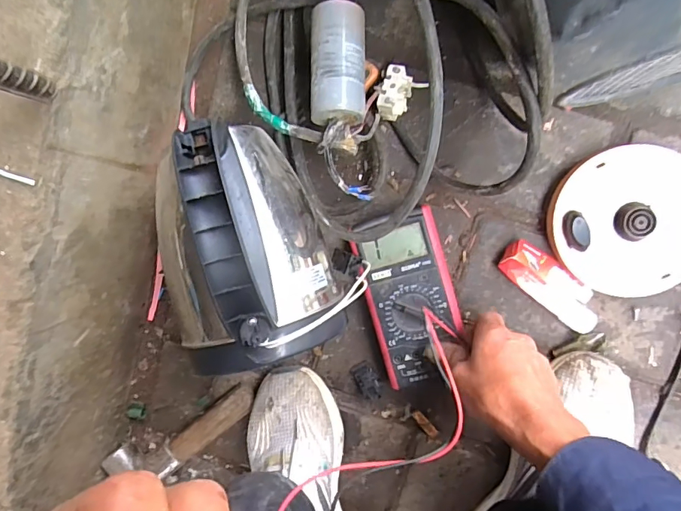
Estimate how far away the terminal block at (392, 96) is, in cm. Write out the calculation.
Edges: (402, 65), (388, 121)
Real size ≈ 5.5 cm
Size in the image = √((402 − 388)² + (121 − 65)²) = 58 px
Focal length ≈ 460 px
Distance = focal length × real size ÷ size in the image = 460 × 5.5 ÷ 58 = 43.6 cm
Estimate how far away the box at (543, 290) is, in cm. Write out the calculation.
Edges: (504, 248), (598, 322)
Real size ≈ 11.9 cm
Size in the image = √((598 − 504)² + (322 − 248)²) = 120 px
Distance = focal length × real size ÷ size in the image = 460 × 11.9 ÷ 120 = 45.6 cm
